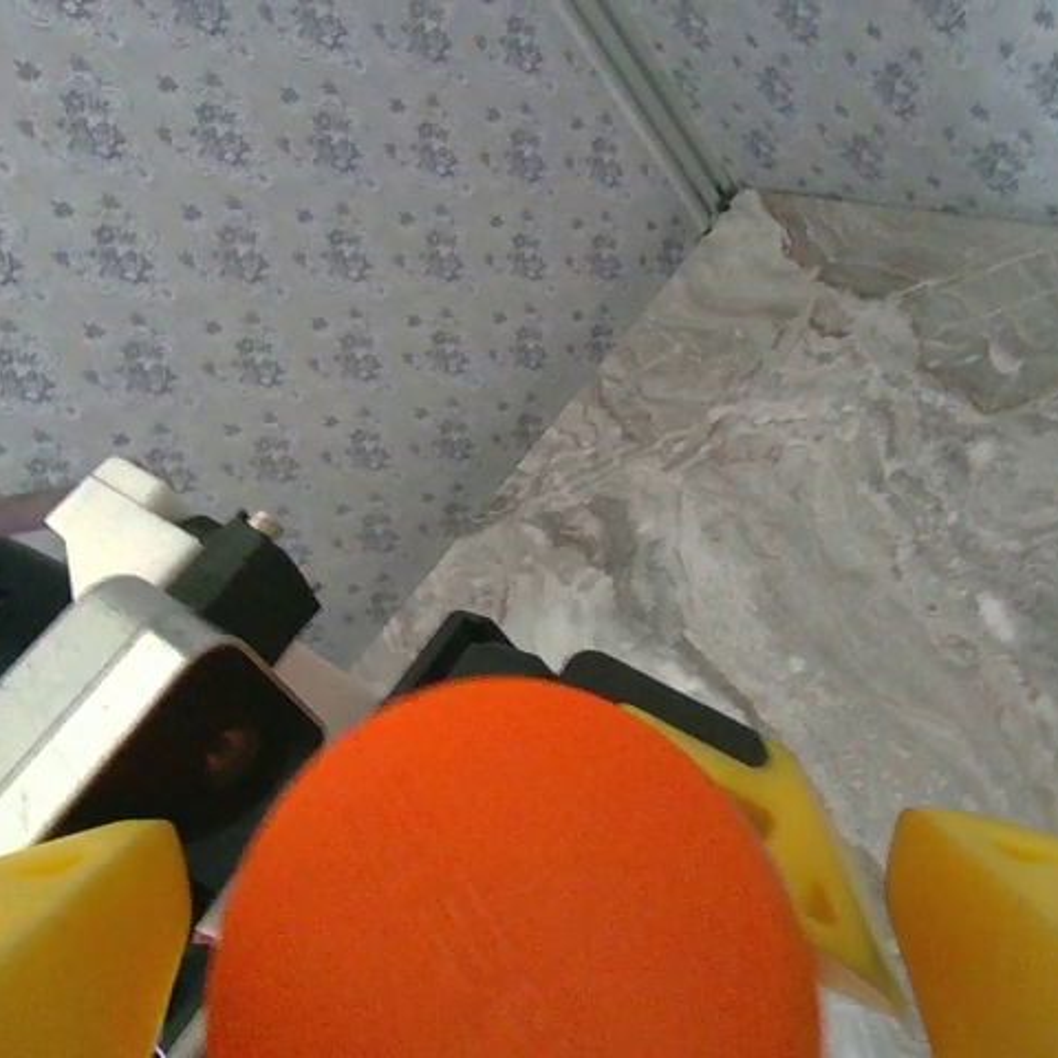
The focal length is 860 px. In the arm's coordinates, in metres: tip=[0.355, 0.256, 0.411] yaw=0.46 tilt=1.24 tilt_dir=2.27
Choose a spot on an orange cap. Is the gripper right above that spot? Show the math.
Orange cap: pixel (503, 871)
Going straight down, the gripper lands at: (537, 855)
Gap right in the image ~ 0.010 m (measured parallel to the ground, though from here the point appears left of the landing spot)
Gap up in the image ~ -0.009 m
Image right, in the arm's axes = (cos(yaw), sin(yaw)) = (cos(0.46), sin(0.46)) = (0.896, 0.444)
Image up, in the arm's axes = (-sin(yaw), cos(yaw)) = (-0.444, 0.896)
Move = gap right * image right + gap up * image up = 0.010 * (0.896, 0.444) + (-0.009) * (-0.444, 0.896) = (0.013, -0.004) m
Target = tip + move = (0.355, 0.256) + (0.013, -0.004) = (0.368, 0.252) m
Length of the move = sqrt(0.013**2 + (-0.004)**2) = 0.014 m
Lined up (within 0.02 m)? 0.014 < 0.02, so yes
